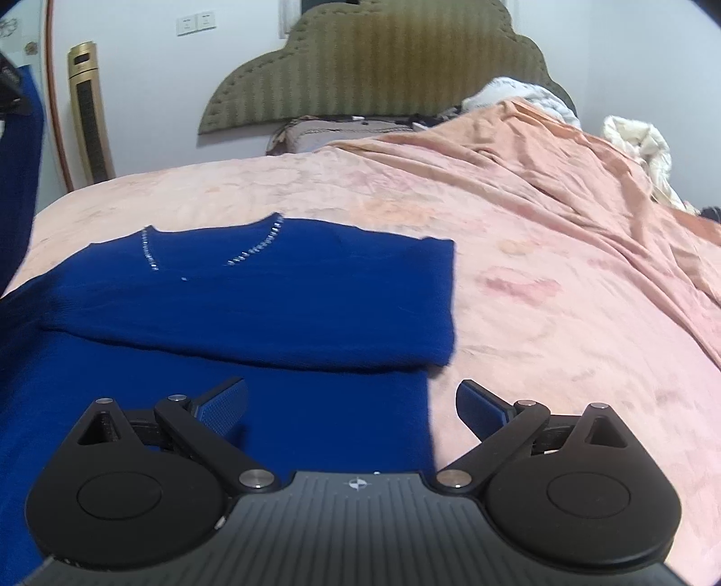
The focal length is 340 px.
Q1. Along the viewing direction, how far away is pixel (326,69) (centimeters)? Use a full sentence.
A1. The depth of pixel (326,69) is 116.0 cm.

Q2. delta depth pixel (325,179) vs pixel (618,396) (centimeters)? Use a full sentence.
A2. Compared with pixel (618,396), pixel (325,179) is farther from the lens by 32.1 cm.

Q3. how much further back is pixel (326,108) compared to pixel (636,229)
I need it in centimeters. Use a full sentence.
A3. Along the viewing axis, pixel (326,108) lies beyond pixel (636,229) by 91.7 cm.

Q4. If you measured straight from pixel (326,108) to pixel (618,396) with a ruler, what would you get (centimeters)? Use a full sentence.
A4. A string stretched from pixel (326,108) to pixel (618,396) would measure 144.9 cm.

Q5. between pixel (131,95) and pixel (292,284) which is further from camera
Use a full sentence.
A5. Of pixel (131,95) and pixel (292,284), the one with the larger depth is pixel (131,95).

